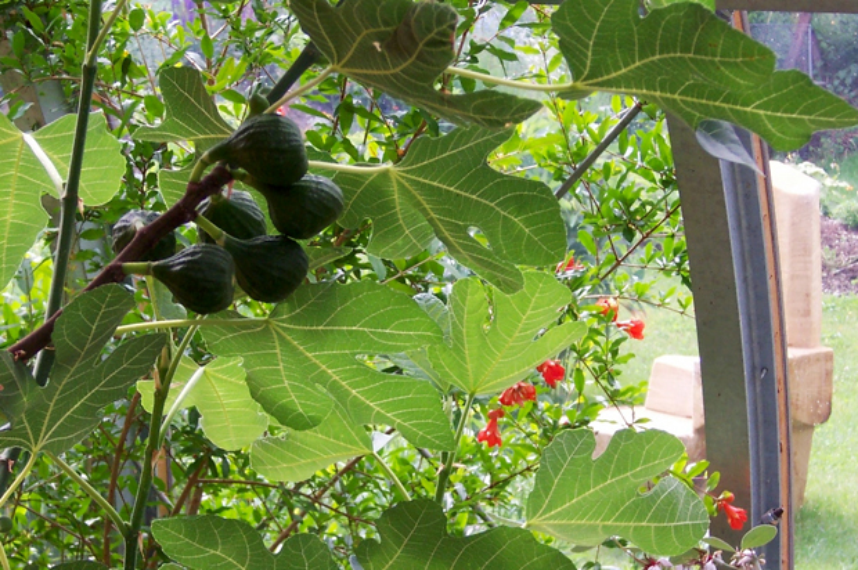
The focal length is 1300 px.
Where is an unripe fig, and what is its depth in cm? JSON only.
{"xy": [265, 150], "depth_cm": 72.2}
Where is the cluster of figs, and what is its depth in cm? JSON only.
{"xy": [245, 222], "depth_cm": 80.2}
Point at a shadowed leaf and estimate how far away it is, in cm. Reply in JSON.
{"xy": [457, 208], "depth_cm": 86.7}
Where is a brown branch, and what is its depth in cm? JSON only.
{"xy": [133, 252], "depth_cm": 76.7}
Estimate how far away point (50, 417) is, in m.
0.815
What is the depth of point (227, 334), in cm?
88.8
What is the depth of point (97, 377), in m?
0.807
